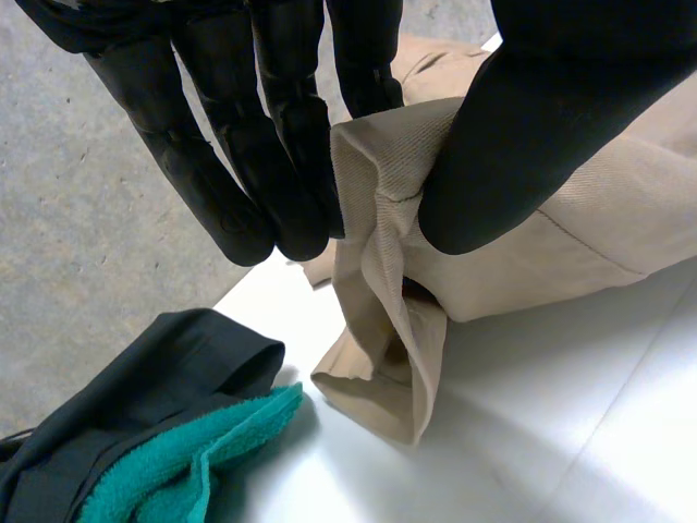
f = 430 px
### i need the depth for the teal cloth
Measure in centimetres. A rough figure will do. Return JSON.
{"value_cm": 25}

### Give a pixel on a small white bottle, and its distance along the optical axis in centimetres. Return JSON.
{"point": null, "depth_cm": null}

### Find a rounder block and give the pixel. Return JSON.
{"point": null}

